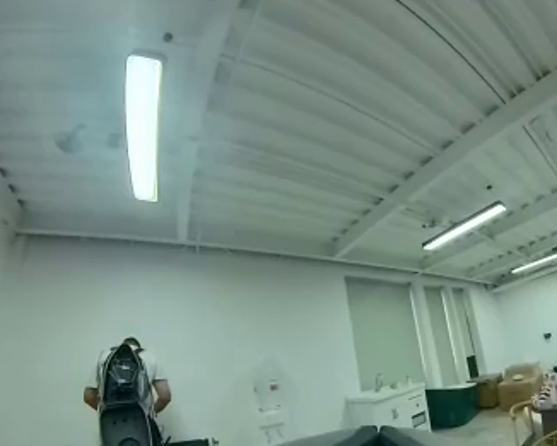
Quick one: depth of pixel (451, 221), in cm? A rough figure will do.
Looking through the camera, pixel (451, 221) is about 304 centimetres away.
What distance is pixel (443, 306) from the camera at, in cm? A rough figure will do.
Looking through the camera, pixel (443, 306) is about 401 centimetres away.
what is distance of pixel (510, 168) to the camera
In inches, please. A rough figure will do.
The z-distance from the camera to pixel (510, 168) is 81 inches.
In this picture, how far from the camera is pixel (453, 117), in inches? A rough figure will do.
Measured from the camera, pixel (453, 117) is 68 inches away.
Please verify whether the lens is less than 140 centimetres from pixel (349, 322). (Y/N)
N
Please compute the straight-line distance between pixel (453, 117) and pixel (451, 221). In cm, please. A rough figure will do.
Measured in 3D, the distance from pixel (453, 117) to pixel (451, 221) is 183 centimetres.
